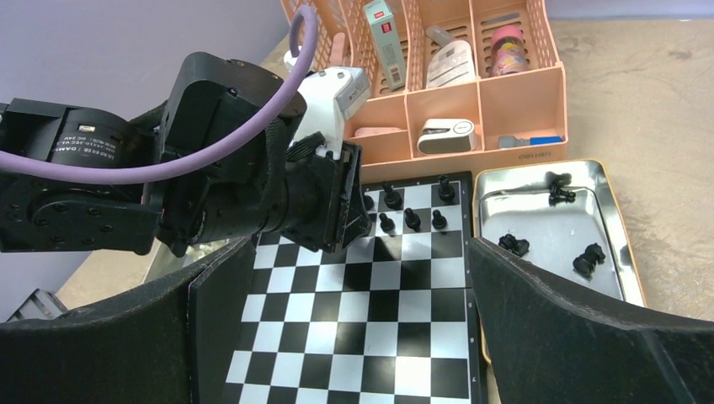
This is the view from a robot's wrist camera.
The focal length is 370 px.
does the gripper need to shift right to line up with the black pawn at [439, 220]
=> Yes.
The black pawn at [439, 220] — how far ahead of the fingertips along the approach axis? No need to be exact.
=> 15 cm.
